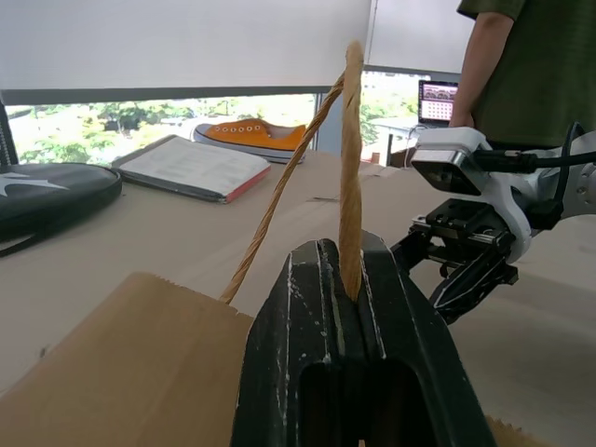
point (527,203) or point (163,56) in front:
point (527,203)
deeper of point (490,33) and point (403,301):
point (490,33)
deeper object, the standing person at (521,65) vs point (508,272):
standing person at (521,65)
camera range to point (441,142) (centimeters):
24
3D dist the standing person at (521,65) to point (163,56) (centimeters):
88
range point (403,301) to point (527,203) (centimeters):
26
